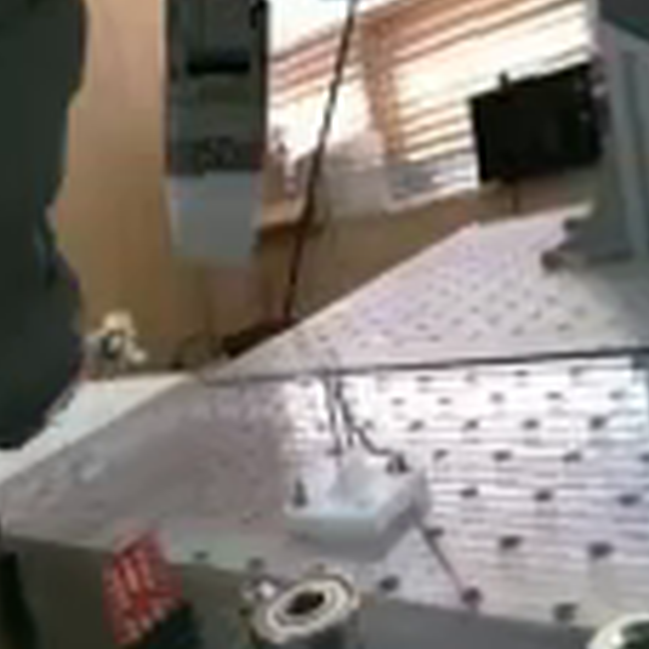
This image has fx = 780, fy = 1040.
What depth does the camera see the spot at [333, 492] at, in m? about 0.264 m
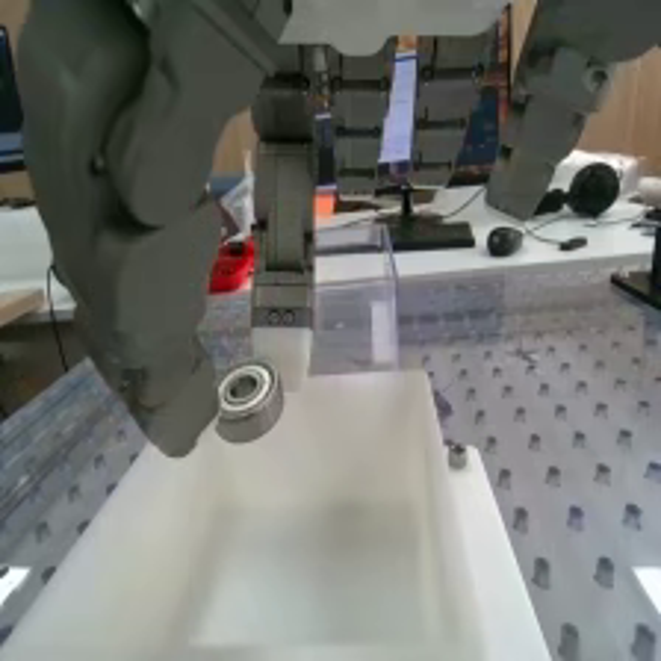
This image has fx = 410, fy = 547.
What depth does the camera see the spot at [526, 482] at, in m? about 0.204 m
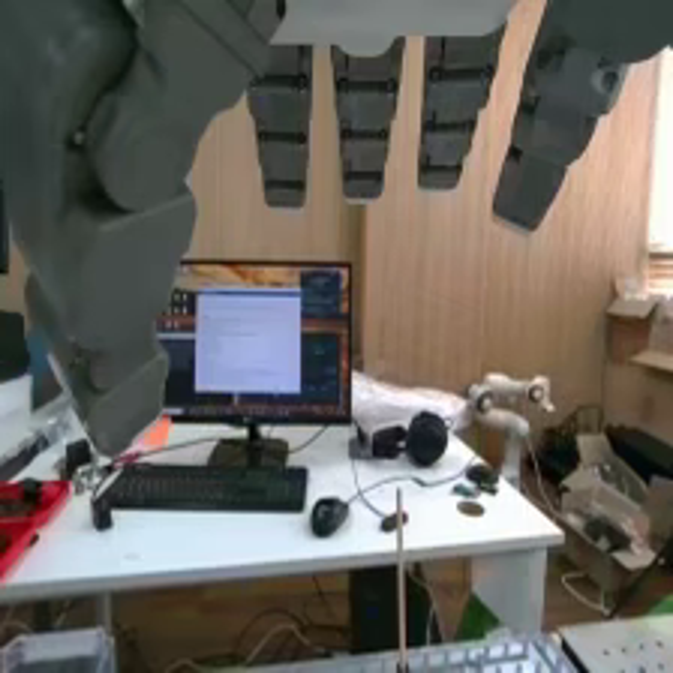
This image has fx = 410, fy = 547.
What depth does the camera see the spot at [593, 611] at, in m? about 1.918 m
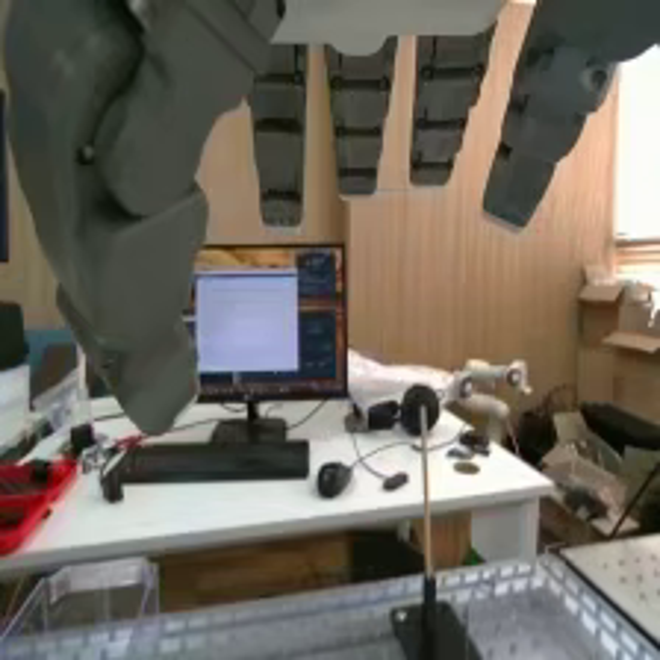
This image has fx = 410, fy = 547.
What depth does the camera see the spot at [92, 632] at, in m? about 0.437 m
